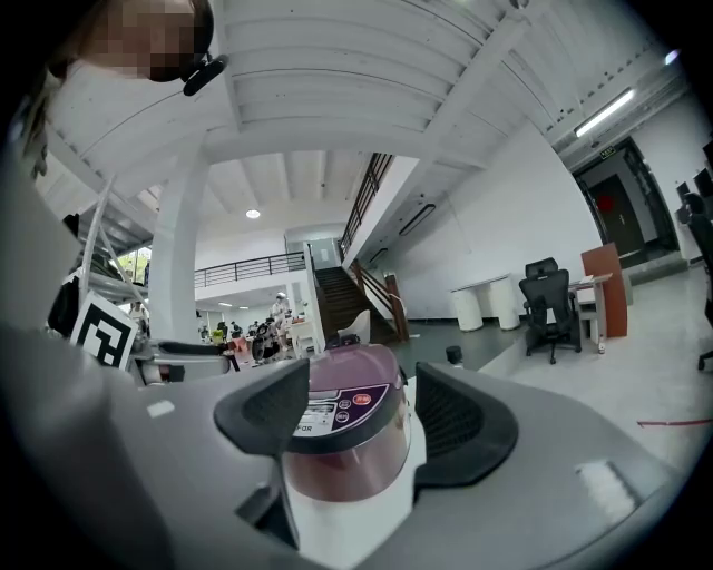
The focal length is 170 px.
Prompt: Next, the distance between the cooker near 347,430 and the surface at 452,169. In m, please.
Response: 3.23 m

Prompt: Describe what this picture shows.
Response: A fisheye view from a gripper shows its two black fingers on either side of a purple-red rice cooker, in a large white-walled room with a staircase, a railed upper level and office chairs.

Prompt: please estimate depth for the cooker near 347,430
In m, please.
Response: 0.15 m

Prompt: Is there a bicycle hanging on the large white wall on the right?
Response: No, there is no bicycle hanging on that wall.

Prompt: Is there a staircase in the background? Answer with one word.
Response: Yes

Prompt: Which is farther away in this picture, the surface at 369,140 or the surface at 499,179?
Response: The surface at 499,179

